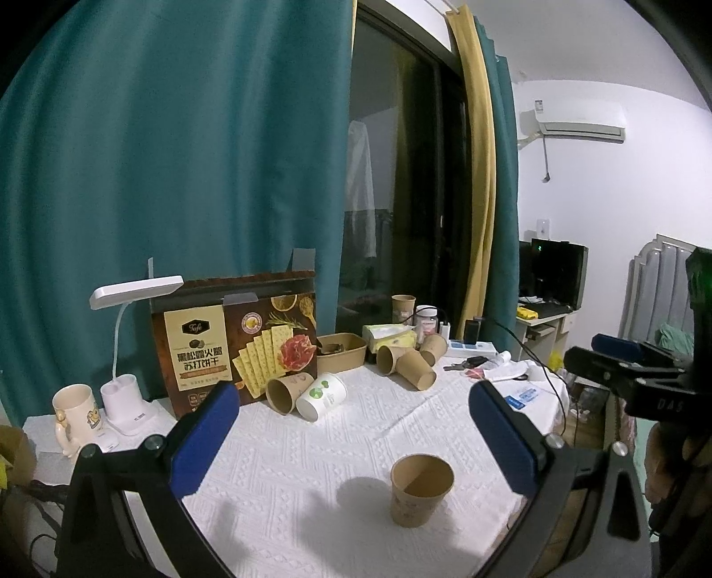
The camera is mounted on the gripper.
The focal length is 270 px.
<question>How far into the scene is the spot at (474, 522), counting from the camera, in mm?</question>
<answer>The depth is 244 millimeters.</answer>
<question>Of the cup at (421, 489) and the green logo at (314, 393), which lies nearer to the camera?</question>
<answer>The cup.</answer>
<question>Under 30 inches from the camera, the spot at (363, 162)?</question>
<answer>no</answer>
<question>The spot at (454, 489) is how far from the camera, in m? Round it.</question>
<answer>0.31 meters, roughly.</answer>
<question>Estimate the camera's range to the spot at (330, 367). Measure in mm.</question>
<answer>I'd estimate 656 millimeters.</answer>
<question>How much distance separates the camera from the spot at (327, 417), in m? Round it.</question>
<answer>Somewhere near 0.49 meters.</answer>
